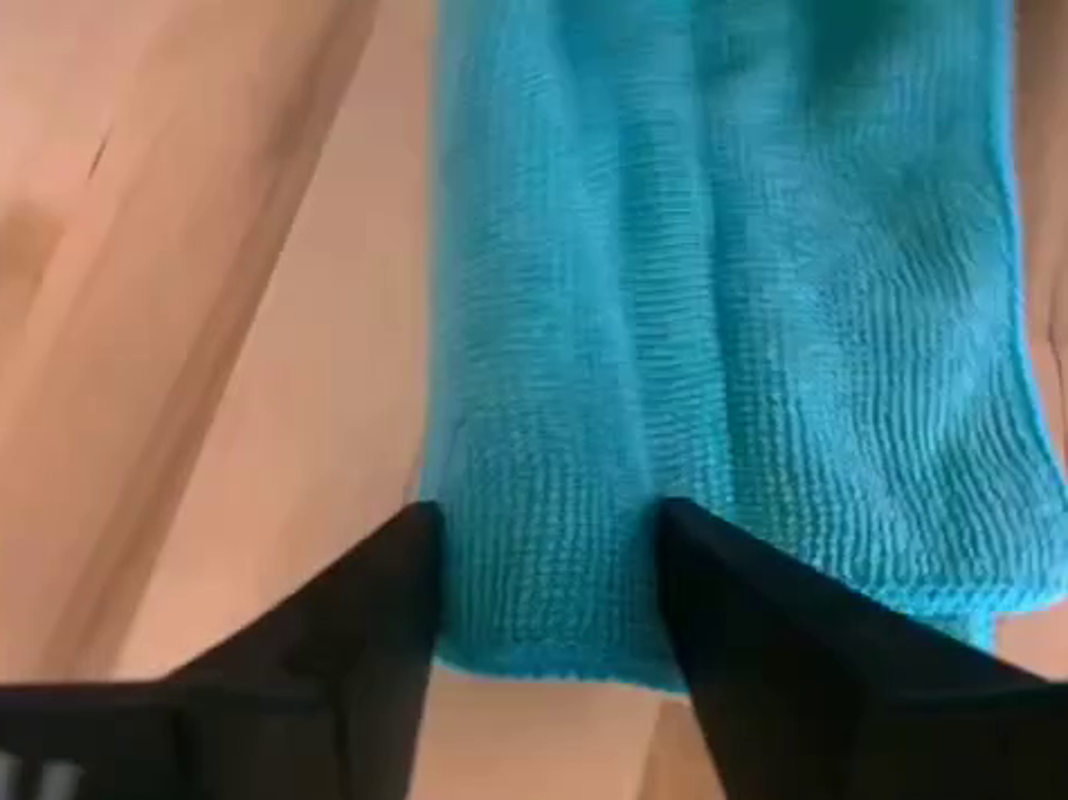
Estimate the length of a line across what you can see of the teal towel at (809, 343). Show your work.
Actual size: about 9.2 cm
Edge pixels: (435, 343), (1021, 343)
Apparent size = 1021 - 435 = 586 px
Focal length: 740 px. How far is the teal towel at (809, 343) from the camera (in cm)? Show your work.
Depth = focal length * actual size / apparent size = 740 * 9.2 / 586 = 11.6 cm
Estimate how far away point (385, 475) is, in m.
0.127
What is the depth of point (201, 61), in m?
0.149
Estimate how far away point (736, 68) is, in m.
0.131
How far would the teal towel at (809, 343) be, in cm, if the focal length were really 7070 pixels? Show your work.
Depth = focal length * actual size / apparent size = 7070 * 9.2 / 586 = 111.0 cm
